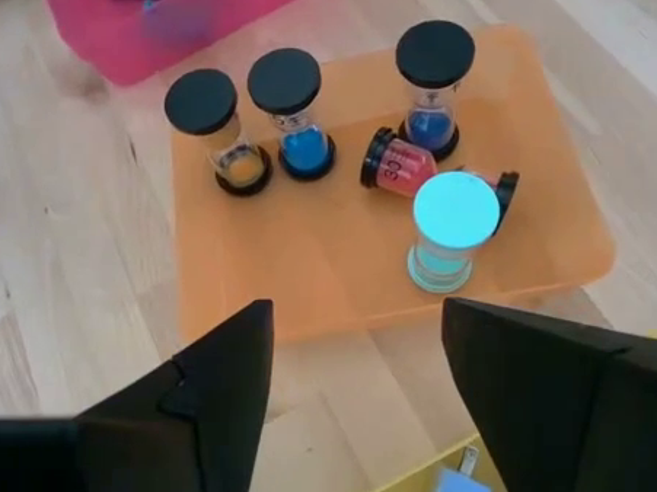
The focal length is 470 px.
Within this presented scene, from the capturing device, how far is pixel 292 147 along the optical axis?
1.155ft

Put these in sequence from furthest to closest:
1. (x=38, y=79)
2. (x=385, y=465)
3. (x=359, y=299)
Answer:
(x=38, y=79)
(x=359, y=299)
(x=385, y=465)

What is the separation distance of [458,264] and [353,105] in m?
0.170

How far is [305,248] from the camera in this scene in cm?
35.8

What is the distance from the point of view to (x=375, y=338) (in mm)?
330

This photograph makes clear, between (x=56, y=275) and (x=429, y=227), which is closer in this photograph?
(x=429, y=227)

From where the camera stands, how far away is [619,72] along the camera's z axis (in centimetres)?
37.4

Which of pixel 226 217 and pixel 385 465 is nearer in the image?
pixel 385 465

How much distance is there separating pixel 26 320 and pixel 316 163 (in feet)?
0.850

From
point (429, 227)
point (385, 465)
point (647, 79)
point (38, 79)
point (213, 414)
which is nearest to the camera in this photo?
point (213, 414)

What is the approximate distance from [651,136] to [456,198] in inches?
8.26

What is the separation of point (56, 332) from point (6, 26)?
0.344 meters

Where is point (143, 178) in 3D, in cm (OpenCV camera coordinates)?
(-15.7, -5.7, 39.6)

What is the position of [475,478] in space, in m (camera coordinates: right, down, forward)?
(0.090, 0.142, 0.291)

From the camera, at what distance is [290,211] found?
1.211 ft

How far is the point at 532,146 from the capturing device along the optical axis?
35.5 centimetres

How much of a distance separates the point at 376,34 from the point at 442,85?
16.7 cm

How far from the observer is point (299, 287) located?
1.142ft

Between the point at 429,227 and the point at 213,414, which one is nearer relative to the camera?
the point at 213,414

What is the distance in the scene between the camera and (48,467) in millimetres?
35

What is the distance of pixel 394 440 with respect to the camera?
307 mm

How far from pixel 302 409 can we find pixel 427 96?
0.221 m

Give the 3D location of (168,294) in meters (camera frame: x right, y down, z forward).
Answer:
(-0.122, 0.037, 0.359)
